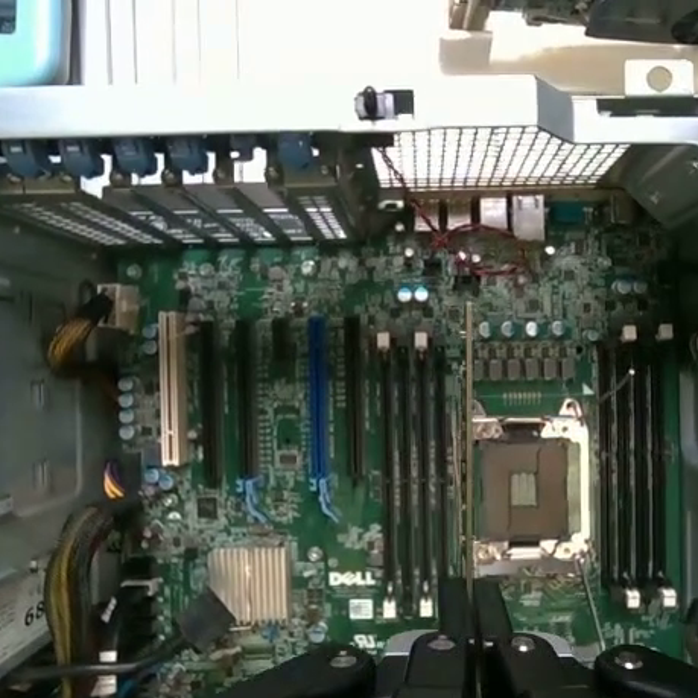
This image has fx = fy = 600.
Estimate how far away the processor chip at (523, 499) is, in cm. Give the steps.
Real size ≈ 5.7 cm
Edges: (523, 540), (525, 443)
Apparent size = √((525 − 523)² + (540 − 443)²) = 97 px
Distance = focal length × real size / apparent size = 600 × 5.7 / 97 = 35.3 cm
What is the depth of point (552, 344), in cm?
34.9
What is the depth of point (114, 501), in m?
0.286
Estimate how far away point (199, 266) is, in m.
0.347
